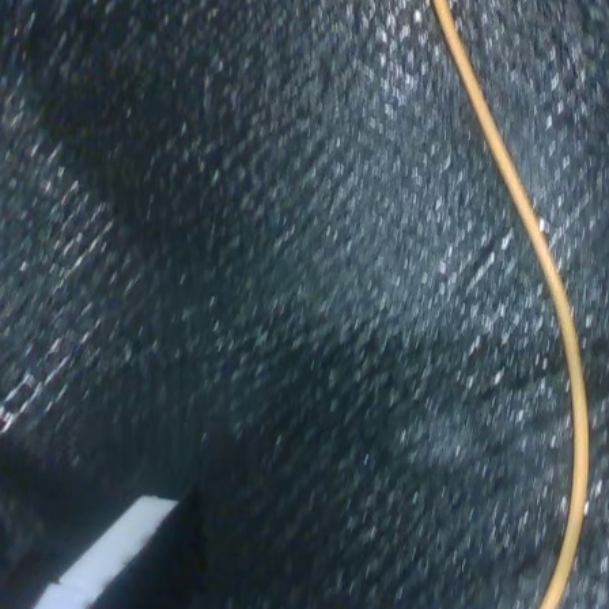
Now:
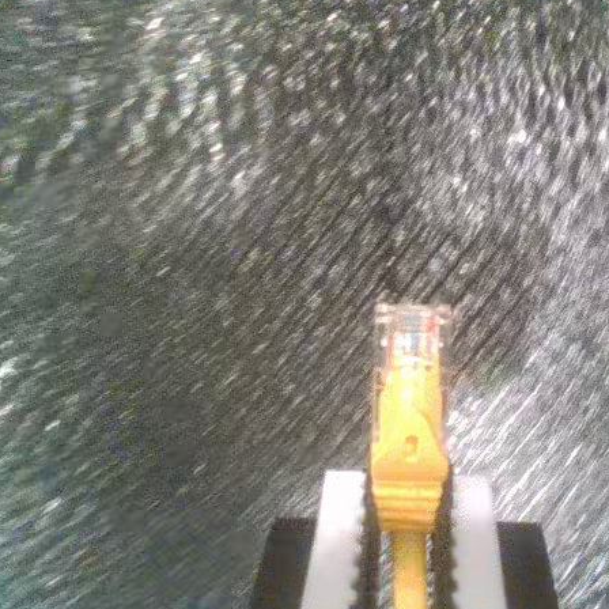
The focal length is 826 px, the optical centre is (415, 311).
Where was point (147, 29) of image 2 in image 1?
out of view
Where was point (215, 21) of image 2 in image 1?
out of view
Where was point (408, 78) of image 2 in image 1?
out of view
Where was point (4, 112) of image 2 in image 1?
out of view
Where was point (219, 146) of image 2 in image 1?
out of view
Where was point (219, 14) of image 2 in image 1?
out of view
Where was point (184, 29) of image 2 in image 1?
out of view
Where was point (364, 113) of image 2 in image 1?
out of view
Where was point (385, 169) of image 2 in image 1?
out of view
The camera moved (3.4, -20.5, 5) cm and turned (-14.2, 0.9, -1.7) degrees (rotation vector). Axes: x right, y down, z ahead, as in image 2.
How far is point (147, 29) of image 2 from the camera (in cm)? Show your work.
In image 1: out of view, so can't triangulate
Depth by eye ≈ 29.5 cm
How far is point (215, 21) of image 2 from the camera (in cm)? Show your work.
In image 1: out of view, so can't triangulate
Depth by eye ≈ 29.5 cm
